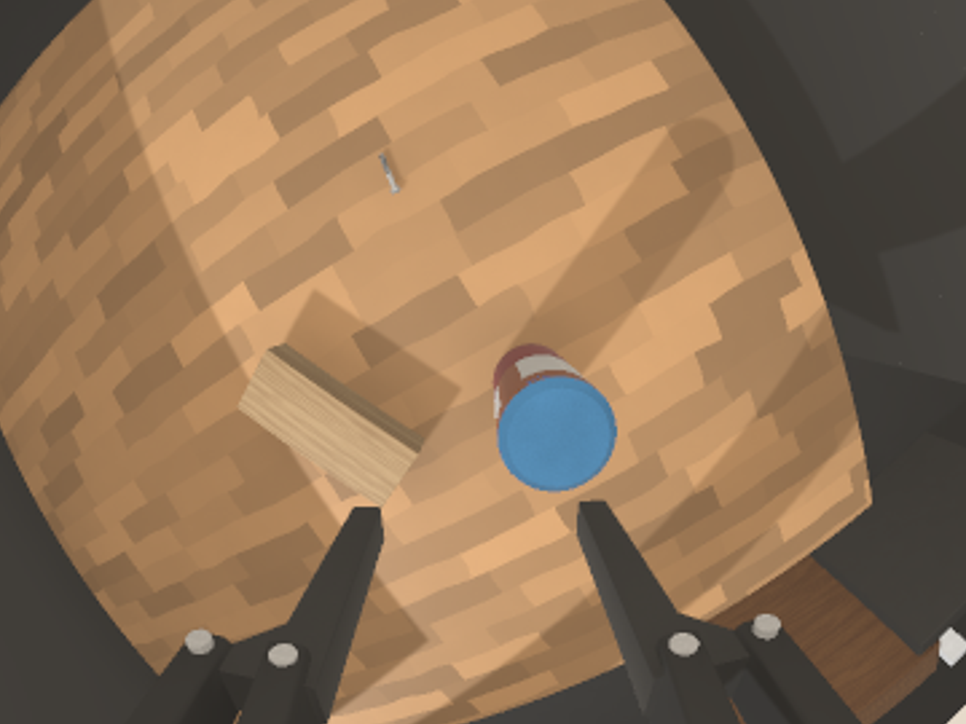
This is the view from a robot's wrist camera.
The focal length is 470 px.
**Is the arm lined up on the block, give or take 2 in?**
no

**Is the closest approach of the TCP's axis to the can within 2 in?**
yes

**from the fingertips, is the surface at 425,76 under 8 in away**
no

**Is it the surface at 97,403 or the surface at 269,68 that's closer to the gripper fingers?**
the surface at 269,68

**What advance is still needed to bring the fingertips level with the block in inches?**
7.5 in

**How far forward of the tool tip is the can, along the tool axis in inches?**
3.4 in

